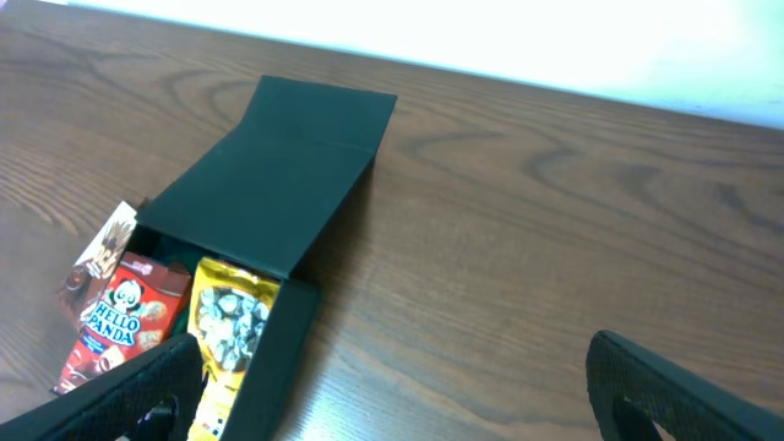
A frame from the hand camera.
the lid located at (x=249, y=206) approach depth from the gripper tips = 310 millimeters.
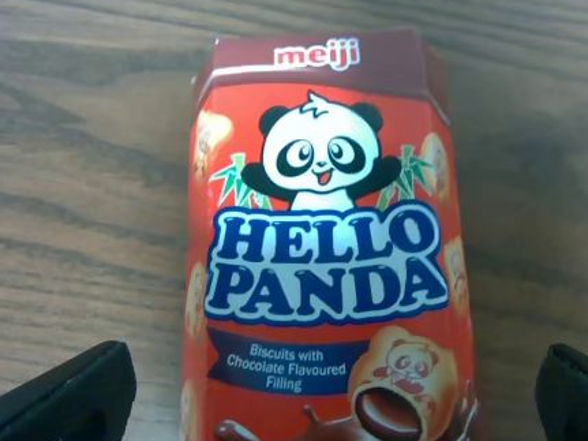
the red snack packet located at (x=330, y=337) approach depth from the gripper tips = 8 millimeters.
